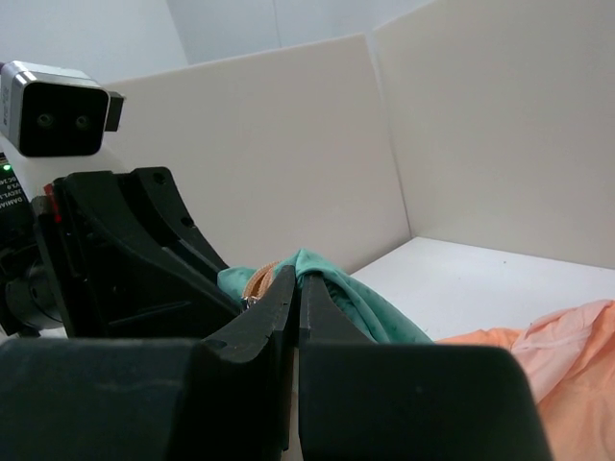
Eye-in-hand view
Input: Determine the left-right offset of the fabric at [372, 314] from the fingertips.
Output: About 1.1 in right, I think.
